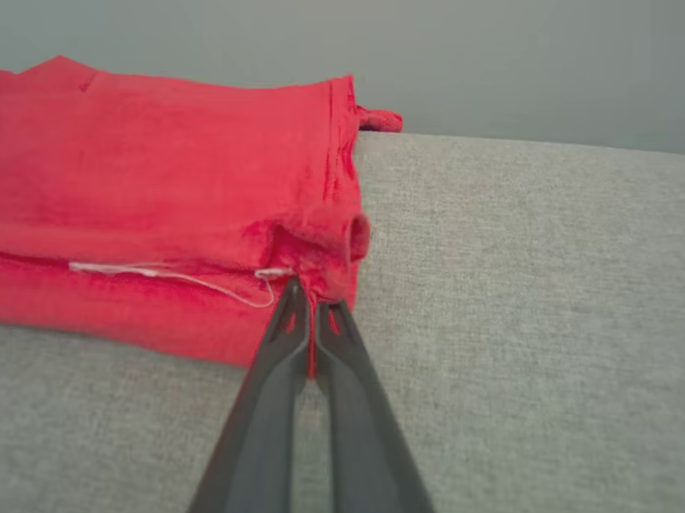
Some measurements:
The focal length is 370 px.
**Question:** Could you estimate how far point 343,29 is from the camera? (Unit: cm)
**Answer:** 32.3 centimetres.

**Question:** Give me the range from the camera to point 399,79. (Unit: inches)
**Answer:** 14.2 inches.

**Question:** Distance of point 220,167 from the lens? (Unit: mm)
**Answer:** 162 millimetres.

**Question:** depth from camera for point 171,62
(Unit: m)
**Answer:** 0.359 metres.

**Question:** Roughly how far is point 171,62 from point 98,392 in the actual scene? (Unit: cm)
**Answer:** 36.6 centimetres.

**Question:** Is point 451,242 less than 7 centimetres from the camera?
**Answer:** No.

